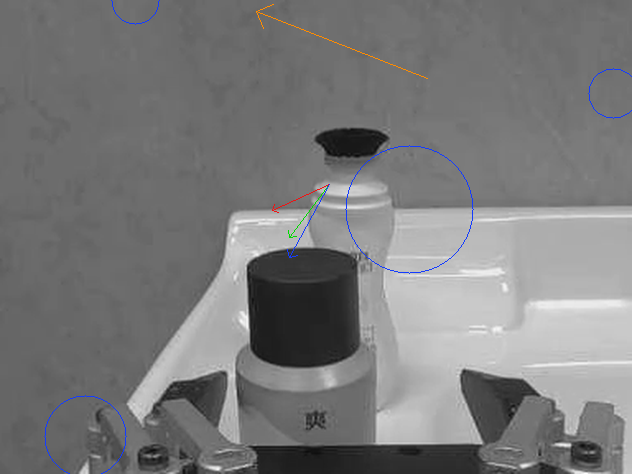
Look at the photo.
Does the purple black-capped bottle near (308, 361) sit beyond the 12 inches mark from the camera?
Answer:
No
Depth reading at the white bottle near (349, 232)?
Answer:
Maybe 12.1 inches.
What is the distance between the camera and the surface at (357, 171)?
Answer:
Roughly 12.1 inches.
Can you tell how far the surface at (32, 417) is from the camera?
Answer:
Maybe 22.9 inches.
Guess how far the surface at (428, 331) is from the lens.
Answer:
Around 17.2 inches.
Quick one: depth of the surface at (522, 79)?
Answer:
Approximately 18.5 inches.
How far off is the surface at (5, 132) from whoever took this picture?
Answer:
The surface at (5, 132) sits about 19.9 inches away.
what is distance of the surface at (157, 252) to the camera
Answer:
20.7 inches from the camera.
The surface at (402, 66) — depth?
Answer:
I'd estimate 18.6 inches.
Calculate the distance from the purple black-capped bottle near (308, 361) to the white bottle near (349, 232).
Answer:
About 5.3 inches.
